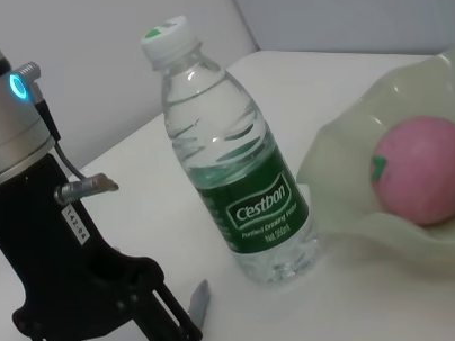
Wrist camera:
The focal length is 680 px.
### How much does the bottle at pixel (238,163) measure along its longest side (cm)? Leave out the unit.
18.2

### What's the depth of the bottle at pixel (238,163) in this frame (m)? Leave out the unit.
0.407

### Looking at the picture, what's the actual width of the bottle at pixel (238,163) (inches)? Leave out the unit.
2.3

